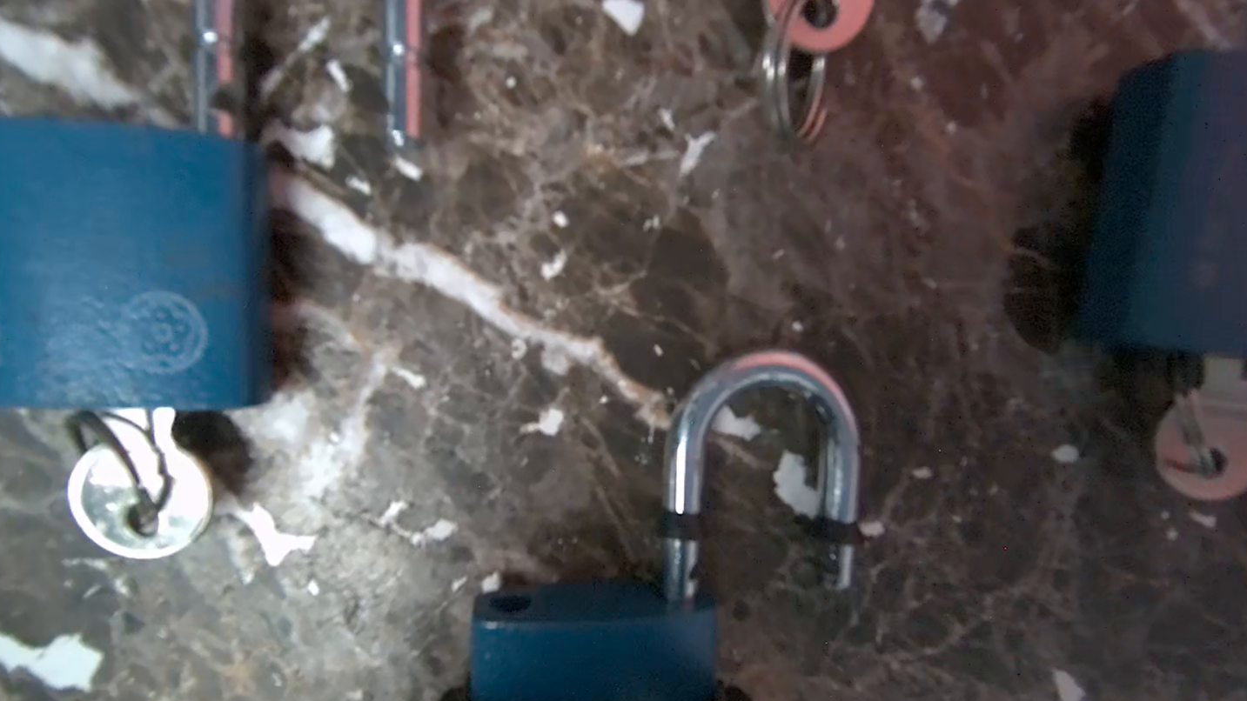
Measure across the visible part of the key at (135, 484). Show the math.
True size ≈ 2.0 cm
Edge pixels: (67, 498), (207, 470)
Apparent size = √((207 − 67)² + (498 − 470)²) = 143 px
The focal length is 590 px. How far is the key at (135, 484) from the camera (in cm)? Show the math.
Distance = focal length × true size / apparent size = 590 × 2.0 / 143 = 8.3 cm
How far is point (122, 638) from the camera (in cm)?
9.4
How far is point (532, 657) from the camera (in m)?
0.079
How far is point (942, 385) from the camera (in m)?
0.098
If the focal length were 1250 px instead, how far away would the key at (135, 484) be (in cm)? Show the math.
Distance = focal length × true size / apparent size = 1250 × 2.0 / 143 = 17.5 cm
